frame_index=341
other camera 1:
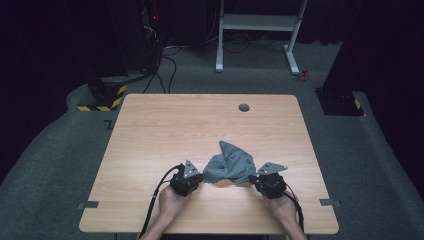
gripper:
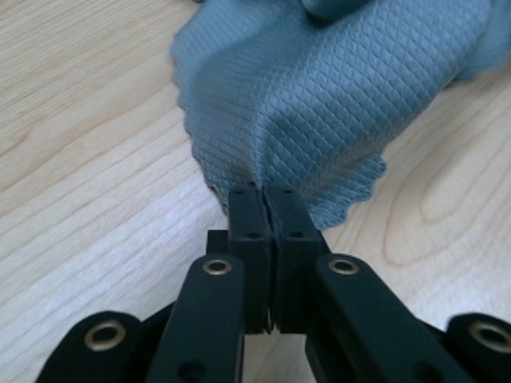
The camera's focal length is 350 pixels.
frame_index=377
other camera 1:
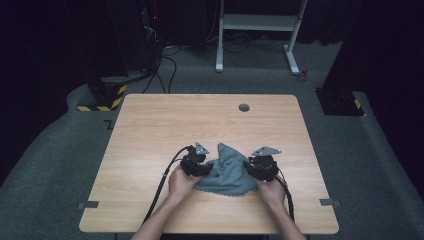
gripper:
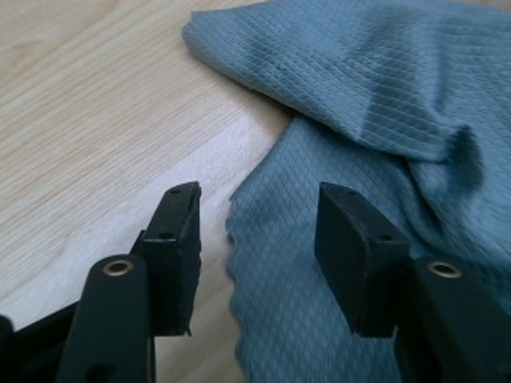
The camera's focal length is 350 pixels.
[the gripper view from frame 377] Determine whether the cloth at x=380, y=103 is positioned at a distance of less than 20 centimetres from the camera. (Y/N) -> Y.
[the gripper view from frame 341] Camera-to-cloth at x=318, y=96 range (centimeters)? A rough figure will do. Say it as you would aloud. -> Ten centimetres.
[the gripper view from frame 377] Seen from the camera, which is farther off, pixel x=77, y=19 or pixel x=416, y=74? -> Pixel x=77, y=19.
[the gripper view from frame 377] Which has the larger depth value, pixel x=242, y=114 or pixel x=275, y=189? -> Pixel x=242, y=114.
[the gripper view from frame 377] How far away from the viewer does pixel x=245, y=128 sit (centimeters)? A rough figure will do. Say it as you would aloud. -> Fourteen centimetres.
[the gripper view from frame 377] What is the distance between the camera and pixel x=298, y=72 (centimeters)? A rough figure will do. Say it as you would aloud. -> Thirteen centimetres.
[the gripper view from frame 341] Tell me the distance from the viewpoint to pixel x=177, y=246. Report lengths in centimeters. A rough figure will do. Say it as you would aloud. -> Eleven centimetres.
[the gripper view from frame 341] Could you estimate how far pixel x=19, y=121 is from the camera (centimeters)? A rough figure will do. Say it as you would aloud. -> Thirteen centimetres.
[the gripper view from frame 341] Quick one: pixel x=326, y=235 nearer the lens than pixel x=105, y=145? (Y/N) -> Y.
